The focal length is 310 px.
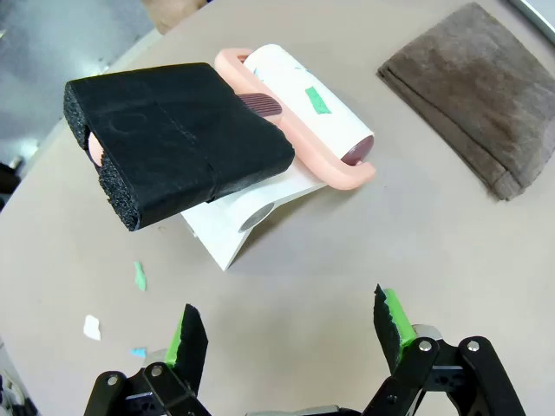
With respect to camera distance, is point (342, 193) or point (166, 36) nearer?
point (342, 193)

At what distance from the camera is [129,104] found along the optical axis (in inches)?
4.46

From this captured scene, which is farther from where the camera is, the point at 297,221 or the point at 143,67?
the point at 143,67

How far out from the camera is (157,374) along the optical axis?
0.283 ft

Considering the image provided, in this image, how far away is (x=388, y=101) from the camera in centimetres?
24.7

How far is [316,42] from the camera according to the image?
261 mm

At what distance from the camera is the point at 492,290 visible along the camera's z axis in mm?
220

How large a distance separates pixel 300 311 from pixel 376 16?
0.290 m

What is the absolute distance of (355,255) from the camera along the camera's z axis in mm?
237

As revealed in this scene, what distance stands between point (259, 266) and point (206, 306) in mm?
56

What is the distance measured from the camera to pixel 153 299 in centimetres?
25.2

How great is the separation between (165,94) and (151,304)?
190 millimetres

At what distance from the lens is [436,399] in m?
0.215

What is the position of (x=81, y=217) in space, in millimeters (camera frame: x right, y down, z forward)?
(-202, -6, 270)

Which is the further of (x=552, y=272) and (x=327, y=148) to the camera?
(x=552, y=272)

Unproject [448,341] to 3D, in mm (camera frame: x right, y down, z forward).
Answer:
(136, 96, 221)

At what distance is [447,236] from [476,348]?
16.4 cm
